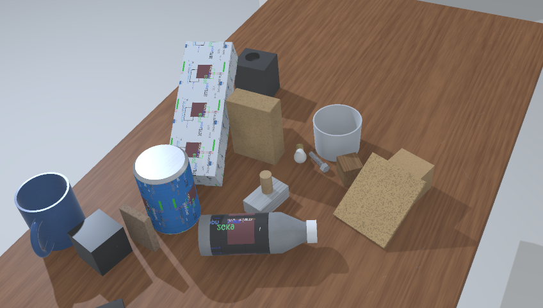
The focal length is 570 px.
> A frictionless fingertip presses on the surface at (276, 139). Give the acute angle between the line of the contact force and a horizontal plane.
About 0°.
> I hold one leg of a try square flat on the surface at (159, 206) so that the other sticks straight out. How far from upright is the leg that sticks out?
About 90°.
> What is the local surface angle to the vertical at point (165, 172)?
About 90°.
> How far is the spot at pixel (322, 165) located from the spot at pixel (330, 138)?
About 4.4 cm.
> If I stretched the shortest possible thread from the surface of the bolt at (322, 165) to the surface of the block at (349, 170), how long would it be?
About 1.0 cm.
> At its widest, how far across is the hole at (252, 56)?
About 2.6 cm.
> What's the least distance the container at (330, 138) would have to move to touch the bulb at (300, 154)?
About 1.9 cm.
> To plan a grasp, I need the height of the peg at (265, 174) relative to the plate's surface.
About 3.2 cm.
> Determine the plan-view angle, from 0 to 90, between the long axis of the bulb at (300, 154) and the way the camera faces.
About 4°.
